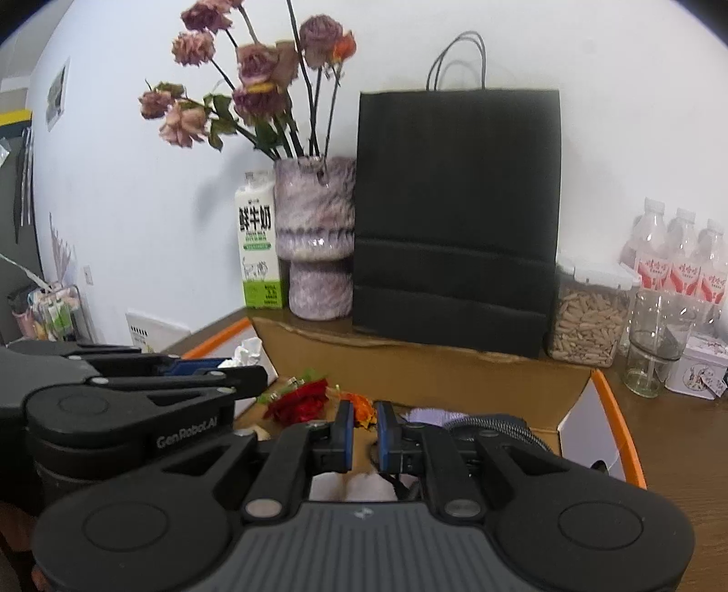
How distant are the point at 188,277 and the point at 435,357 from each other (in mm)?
746

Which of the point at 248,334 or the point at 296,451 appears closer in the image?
the point at 296,451

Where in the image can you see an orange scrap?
[363,406]

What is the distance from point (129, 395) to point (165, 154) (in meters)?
0.863

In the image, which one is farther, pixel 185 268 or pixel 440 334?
pixel 185 268

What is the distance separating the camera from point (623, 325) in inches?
12.98

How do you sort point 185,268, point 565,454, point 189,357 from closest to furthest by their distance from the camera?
point 565,454
point 189,357
point 185,268

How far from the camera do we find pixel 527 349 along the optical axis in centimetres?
38.4

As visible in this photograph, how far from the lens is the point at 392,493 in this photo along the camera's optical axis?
161 mm

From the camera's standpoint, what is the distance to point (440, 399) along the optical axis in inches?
11.49

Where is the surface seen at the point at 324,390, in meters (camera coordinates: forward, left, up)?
(0.278, 0.035, -0.051)

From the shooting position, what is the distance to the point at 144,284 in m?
0.903

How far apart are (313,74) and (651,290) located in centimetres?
52.6

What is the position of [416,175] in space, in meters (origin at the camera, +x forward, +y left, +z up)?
(0.374, -0.061, 0.184)

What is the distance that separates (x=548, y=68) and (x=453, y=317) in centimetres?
39.7

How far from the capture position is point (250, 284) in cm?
55.7

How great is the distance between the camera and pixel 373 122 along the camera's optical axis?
36.8cm

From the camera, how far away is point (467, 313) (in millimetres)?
405
